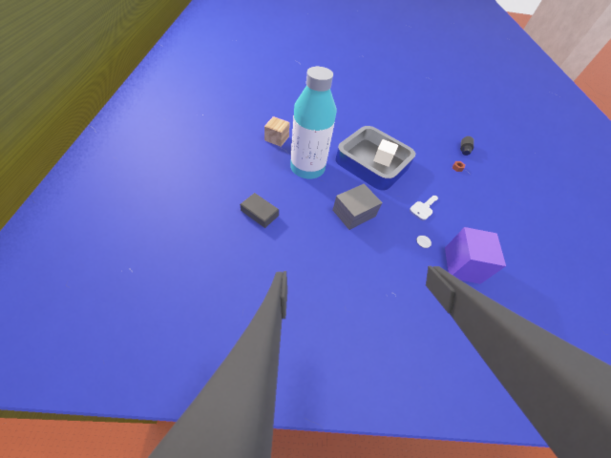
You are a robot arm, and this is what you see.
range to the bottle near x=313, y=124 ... 13.6 in.
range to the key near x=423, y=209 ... 15.9 in.
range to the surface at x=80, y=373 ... 10.0 in.
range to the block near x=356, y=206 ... 14.1 in.
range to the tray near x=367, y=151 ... 18.4 in.
